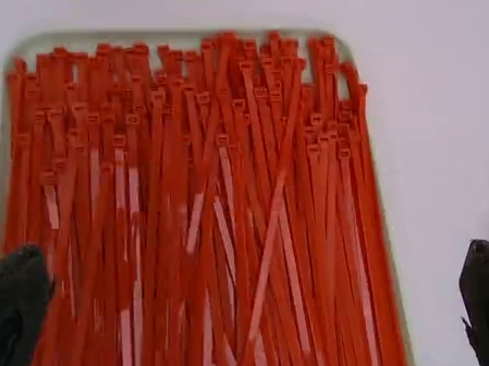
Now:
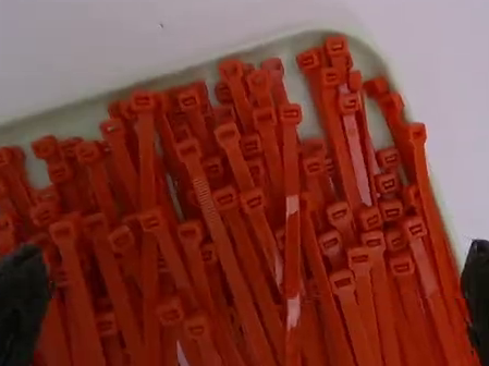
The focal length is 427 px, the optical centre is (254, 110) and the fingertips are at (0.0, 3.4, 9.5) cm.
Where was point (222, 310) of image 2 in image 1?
[247, 151]
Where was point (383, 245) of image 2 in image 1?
[337, 140]
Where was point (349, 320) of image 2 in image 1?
[312, 171]
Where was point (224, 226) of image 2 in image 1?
[257, 106]
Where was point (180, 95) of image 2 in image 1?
[244, 41]
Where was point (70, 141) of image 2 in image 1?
[176, 50]
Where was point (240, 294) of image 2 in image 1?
[258, 145]
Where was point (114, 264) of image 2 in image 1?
[195, 111]
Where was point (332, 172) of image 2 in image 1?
[315, 101]
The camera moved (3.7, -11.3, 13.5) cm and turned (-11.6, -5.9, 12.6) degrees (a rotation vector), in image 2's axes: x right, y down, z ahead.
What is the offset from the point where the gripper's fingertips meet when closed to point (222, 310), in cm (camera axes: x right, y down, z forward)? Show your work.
Same point in image 1: (247, 151)
Lens distortion: small
Corrected for the turn = (247, 151) rotated by (11.6, 5.9, -12.6) degrees = (291, 61)
Shift in y = 61 - 310 = -249 px
Pixels from centre = 61 - 110 = -49 px
Depth = (focal length * move down - pixels from centre * move ahead) / shift = (427 * (-11.3) - (-49) * 13.5) / (-249) = (-4825.1 - (-661.5)) / (-249) = -4163.6 / (-249) = 16.7 cm
Right of the camera = (x - centre x) * depth / focal length = (222 - 254) * 16.7 / 427 = -1.3 cm
Down from the camera = (y - centre y) * depth / focal length = (310 - 110) * 16.7 / 427 = 7.8 cm
Offset = (right, down, depth) - fingertips = (-1.3, 7.8, 16.7) - (0.0, 3.4, 9.5) = (-1.3, 4.4, 7.2) cm
If I closed now, would that point be between the fingertips? no
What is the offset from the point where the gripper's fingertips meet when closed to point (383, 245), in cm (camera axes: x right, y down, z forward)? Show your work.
Same point in image 1: (337, 140)
Lens distortion: small
Corrected for the turn = (337, 140) rotated by (11.6, 5.9, -12.6) degrees = (380, 29)
Shift in y = 29 - 245 = -216 px
Pixels from centre = 29 - 110 = -81 px
Depth = (focal length * move down - pixels from centre * move ahead) / shift = (427 * (-11.3) - (-81) * 13.5) / (-216) = (-4825.1 - (-1093.5)) / (-216) = -3731.6 / (-216) = 17.3 cm
Right of the camera = (x - centre x) * depth / focal length = (383 - 254) * 17.3 / 427 = 5.2 cm
Down from the camera = (y - centre y) * depth / focal length = (245 - 110) * 17.3 / 427 = 5.5 cm
Offset = (right, down, depth) - fingertips = (5.2, 5.5, 17.3) - (0.0, 3.4, 9.5) = (5.2, 2.1, 7.8) cm
If I closed now, would that point be between the fingertips? no
